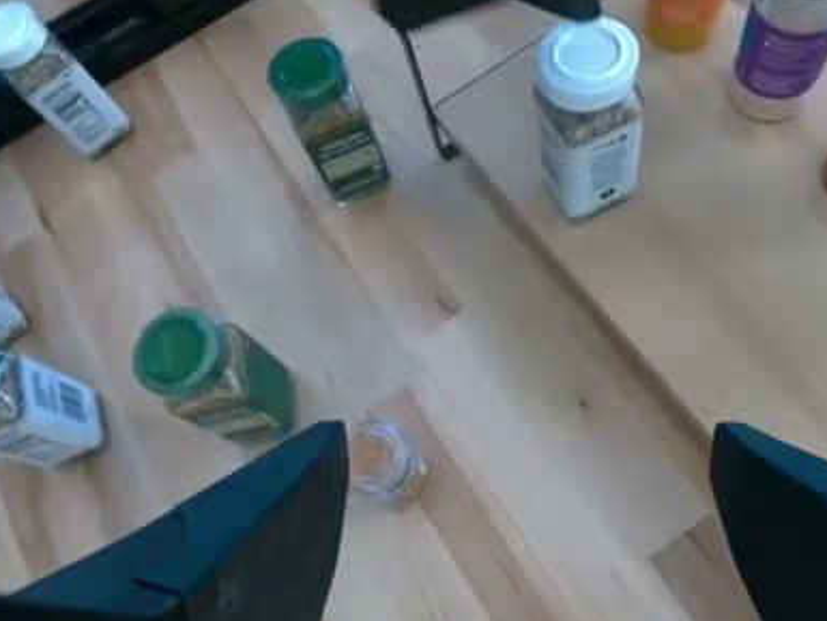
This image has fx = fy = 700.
(1) To crop away whatever lies beyond the white cap @ (591, 50), on the side opposite the green-labelled jar @ (209, 370), which edge of the image would you trim, left or right?
Solution: Right
(2) If I exchange the positions of the green-labelled jar @ (209, 370) and the white cap @ (591, 50), which way does the white cap @ (591, 50) travel in this photo, right or left?
Solution: Left
